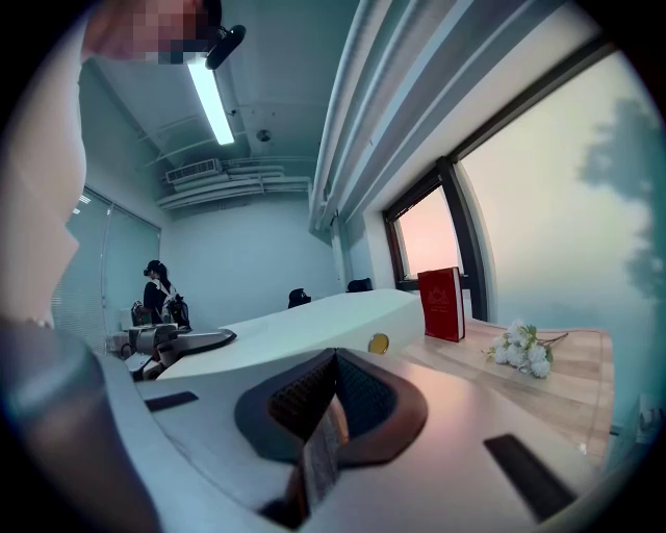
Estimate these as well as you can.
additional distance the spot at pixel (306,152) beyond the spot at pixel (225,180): 0.3 metres.
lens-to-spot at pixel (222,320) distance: 2.1 metres.
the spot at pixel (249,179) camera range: 2.0 metres.
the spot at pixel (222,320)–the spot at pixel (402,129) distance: 3.1 metres.
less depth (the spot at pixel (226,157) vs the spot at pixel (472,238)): The spot at pixel (472,238).
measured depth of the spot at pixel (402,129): 0.8 metres.
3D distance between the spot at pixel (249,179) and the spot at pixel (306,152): 1.0 metres.
